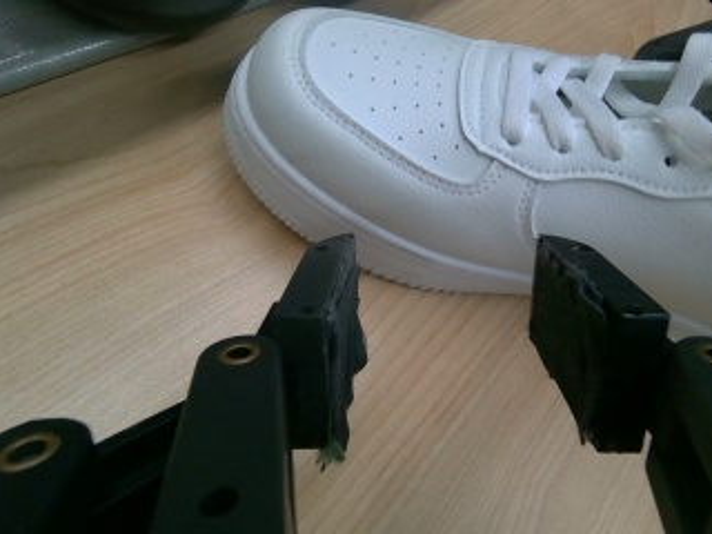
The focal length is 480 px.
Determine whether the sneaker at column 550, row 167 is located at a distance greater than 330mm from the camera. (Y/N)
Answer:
N.
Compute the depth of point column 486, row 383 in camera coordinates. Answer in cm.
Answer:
18.8cm.
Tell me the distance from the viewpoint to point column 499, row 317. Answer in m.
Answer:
0.202m.
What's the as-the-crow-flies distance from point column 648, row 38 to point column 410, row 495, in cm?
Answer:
36.5cm.
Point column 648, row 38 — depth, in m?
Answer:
0.341m.
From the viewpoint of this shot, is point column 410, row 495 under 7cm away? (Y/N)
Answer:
N.
